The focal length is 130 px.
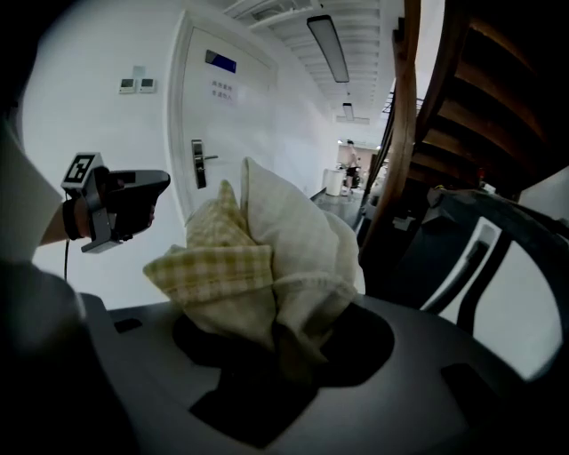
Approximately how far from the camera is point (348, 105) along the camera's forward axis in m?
2.140

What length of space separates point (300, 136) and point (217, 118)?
1.549 m

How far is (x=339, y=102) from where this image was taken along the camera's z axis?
267.3 centimetres

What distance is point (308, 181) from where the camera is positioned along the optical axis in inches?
113.27

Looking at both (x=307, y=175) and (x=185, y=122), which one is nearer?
(x=185, y=122)

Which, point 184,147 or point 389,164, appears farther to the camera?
point 389,164

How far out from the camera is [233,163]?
42.09 inches

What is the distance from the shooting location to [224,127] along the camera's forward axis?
87.3 centimetres

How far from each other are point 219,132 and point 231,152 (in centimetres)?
19.4

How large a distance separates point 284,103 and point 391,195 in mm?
1646

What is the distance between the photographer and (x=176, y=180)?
27.37 inches

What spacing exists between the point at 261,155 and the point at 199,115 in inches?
29.82

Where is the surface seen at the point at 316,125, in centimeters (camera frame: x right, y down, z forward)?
(72.5, -209.3, 247.9)

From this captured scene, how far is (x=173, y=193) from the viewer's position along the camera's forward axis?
2.321ft

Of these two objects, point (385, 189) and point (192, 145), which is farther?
point (385, 189)

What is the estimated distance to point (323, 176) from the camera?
12.767 feet

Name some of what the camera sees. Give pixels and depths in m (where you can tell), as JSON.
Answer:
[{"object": "white door", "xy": [213, 159], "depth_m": 0.898}, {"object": "cloth", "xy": [266, 258]}]

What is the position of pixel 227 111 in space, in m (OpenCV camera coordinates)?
(-0.444, -0.878, 0.831)
